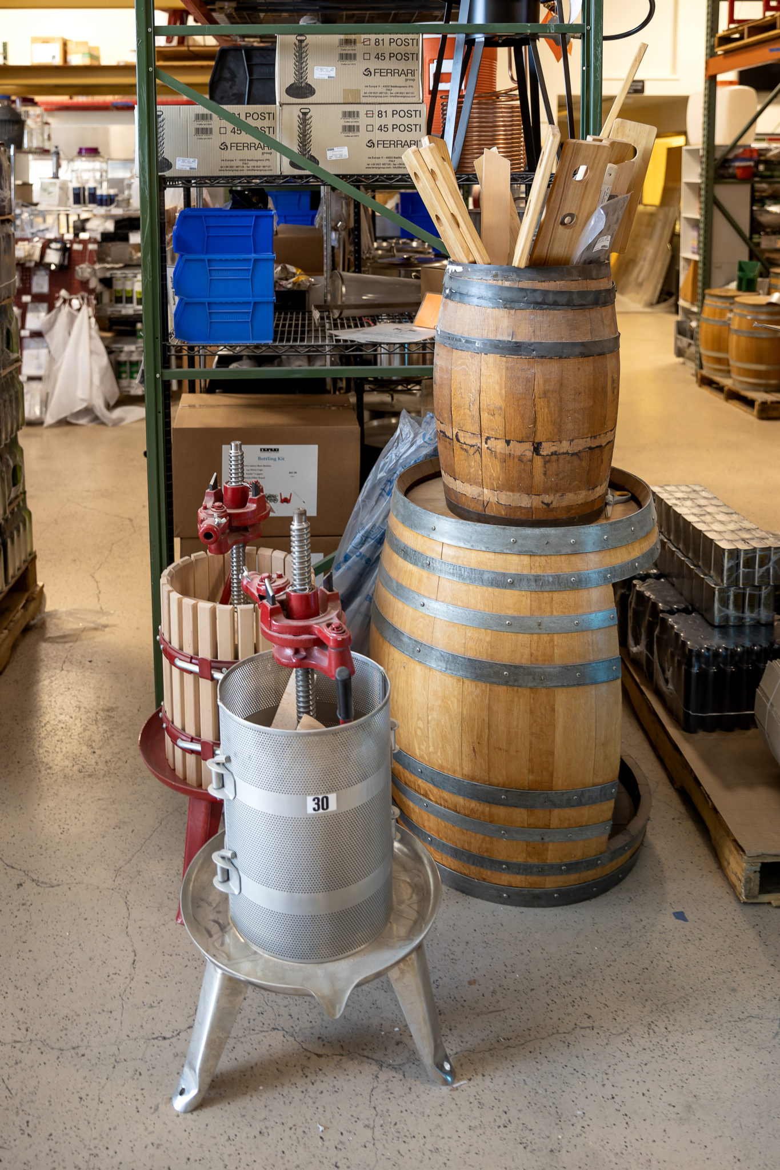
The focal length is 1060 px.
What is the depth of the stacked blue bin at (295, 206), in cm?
631.2
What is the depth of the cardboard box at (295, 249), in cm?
564.8
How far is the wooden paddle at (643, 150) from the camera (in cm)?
229.5
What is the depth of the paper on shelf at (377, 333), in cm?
327.9
